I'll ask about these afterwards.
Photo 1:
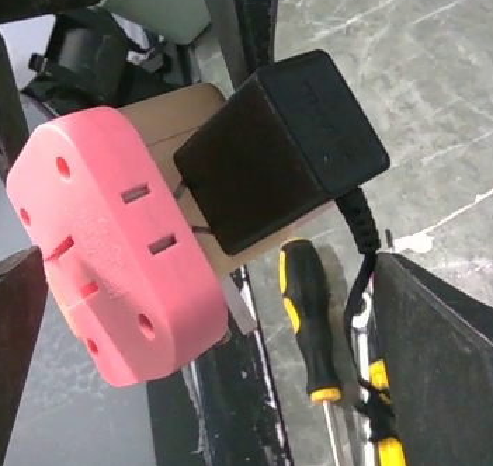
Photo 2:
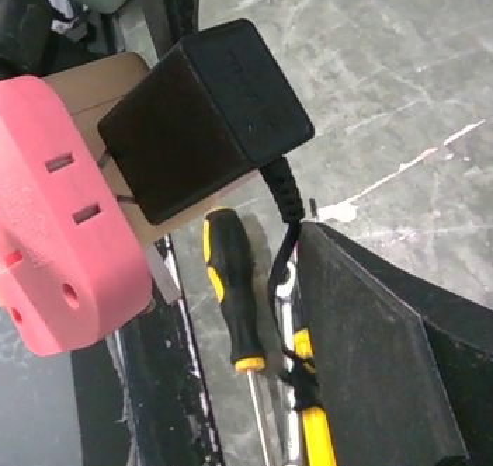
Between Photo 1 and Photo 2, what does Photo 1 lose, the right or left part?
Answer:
Right
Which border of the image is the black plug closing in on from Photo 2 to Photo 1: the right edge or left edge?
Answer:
Right edge
